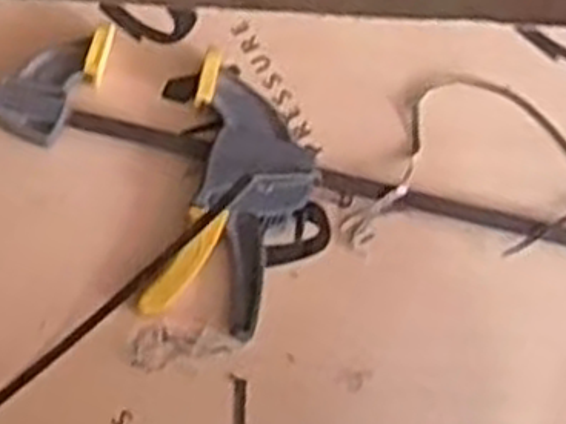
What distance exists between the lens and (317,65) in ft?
2.476

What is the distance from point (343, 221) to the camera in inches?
28.45

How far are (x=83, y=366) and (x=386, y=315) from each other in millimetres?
199

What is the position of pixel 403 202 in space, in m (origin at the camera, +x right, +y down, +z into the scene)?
(0.080, -0.007, 0.728)

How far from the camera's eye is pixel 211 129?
723mm

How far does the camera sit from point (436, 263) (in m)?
0.729

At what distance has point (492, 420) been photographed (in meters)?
0.715

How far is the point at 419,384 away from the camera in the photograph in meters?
0.708

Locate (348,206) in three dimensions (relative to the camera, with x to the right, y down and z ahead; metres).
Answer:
(0.043, -0.004, 0.724)

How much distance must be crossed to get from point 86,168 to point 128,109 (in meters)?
0.051

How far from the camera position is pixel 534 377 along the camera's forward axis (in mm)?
727

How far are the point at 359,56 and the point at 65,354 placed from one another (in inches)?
11.31

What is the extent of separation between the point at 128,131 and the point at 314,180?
0.132 meters

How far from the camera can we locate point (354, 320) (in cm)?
71.3

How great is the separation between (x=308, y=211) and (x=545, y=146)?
0.581ft

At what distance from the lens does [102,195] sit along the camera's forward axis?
2.298 ft

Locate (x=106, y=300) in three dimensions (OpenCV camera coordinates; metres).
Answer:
(-0.113, 0.057, 0.689)

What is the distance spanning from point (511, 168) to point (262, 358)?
221 millimetres
